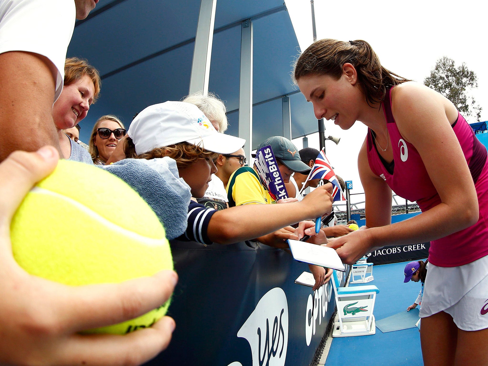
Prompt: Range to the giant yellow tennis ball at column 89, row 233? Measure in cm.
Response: 47.7 centimetres

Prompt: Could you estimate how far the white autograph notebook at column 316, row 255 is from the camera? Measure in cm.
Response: 106.2 centimetres

